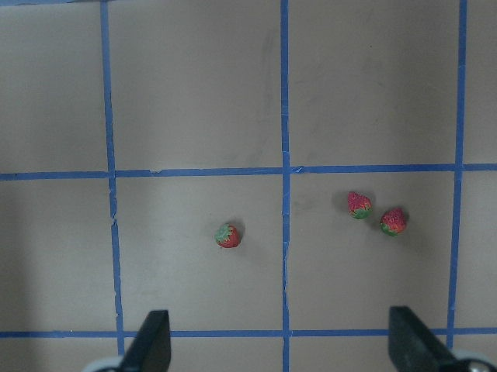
> distance left right from fingers to the red strawberry near column 392, row 224? Give it in millimeters.
171 mm right.
> how far ahead of the gripper tips is the red strawberry near column 392, row 224 along its axis
Give it in millimeters.
310 mm.
